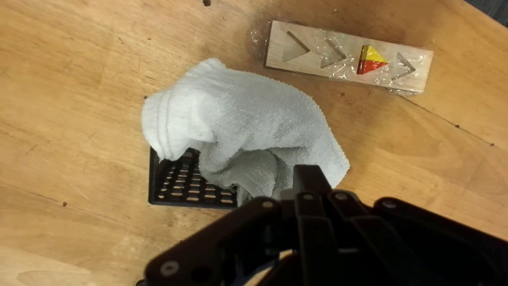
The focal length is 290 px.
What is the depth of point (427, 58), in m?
0.375
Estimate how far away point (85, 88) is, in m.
0.340
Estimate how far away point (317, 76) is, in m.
0.370
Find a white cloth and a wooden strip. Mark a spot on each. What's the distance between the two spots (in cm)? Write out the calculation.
White cloth: at (228, 106), depth: about 20.2 cm
Wooden strip: at (318, 41), depth: about 35.1 cm
Offset across the image: about 13.7 cm
Depth offset = 35.1 - 20.2 = 14.9 cm
Total distance = sqrt(offset across the image^2 + depth offset^2) = sqrt(13.7^2 + 14.9^2) = 20.2 cm
